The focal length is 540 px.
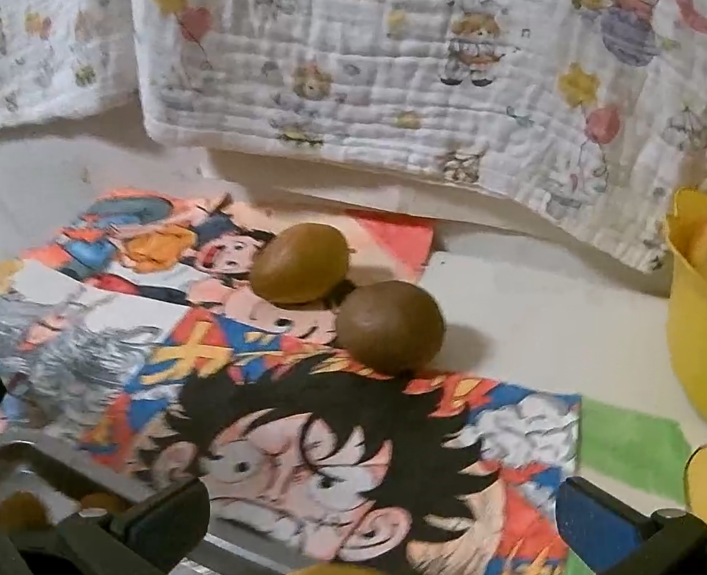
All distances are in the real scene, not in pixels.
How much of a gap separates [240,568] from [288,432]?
87 mm

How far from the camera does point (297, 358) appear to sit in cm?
33.2

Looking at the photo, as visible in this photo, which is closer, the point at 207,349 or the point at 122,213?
the point at 207,349

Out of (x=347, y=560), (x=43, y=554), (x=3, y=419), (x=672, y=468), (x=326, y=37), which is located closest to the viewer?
(x=43, y=554)

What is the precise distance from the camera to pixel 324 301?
386mm

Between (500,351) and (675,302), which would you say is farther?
(500,351)

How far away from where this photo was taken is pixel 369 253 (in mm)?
437

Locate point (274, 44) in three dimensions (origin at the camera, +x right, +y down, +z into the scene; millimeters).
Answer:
(-61, -184, 375)

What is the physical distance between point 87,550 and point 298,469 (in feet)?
0.634

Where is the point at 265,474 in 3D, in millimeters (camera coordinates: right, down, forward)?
(-45, 92, 253)

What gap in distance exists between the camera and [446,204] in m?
0.414

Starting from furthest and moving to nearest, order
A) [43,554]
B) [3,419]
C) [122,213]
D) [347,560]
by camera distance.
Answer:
[122,213] → [3,419] → [347,560] → [43,554]

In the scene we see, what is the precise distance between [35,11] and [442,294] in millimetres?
524

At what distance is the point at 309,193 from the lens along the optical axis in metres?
0.447

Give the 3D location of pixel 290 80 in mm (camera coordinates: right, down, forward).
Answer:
(-49, -159, 389)

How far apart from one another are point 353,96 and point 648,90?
0.207 meters

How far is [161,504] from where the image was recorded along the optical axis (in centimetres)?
9.5

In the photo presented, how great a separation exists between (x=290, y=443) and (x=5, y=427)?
0.594ft

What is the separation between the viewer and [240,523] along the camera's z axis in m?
0.227

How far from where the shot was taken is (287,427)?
0.918 ft

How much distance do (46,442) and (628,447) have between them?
0.322 m

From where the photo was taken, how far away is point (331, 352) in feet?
1.106

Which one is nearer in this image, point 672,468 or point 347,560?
point 347,560
